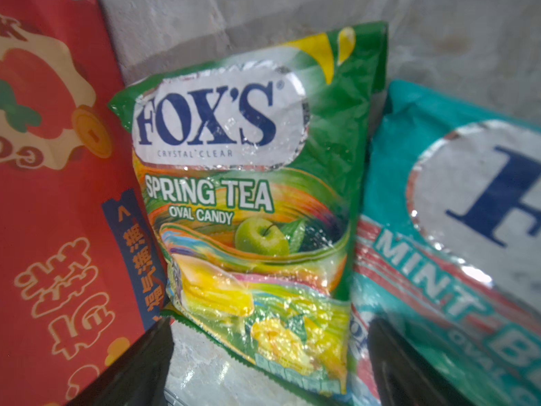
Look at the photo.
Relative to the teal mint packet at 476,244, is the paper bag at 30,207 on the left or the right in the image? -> left
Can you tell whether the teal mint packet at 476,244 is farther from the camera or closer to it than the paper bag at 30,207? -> closer
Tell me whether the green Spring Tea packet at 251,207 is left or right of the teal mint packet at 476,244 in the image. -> left
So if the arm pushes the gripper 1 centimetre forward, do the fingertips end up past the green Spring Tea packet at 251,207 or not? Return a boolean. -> false
